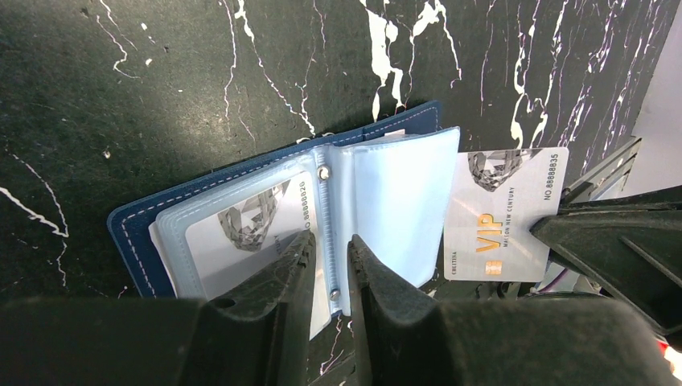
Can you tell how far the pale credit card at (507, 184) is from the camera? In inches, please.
Estimated at 6.6 inches.
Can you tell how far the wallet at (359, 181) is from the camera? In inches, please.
Estimated at 5.7 inches.
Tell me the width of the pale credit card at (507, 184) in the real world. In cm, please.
Best guess: 4.4 centimeters.
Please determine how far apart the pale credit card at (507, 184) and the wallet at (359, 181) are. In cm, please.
It's about 7.6 centimeters.
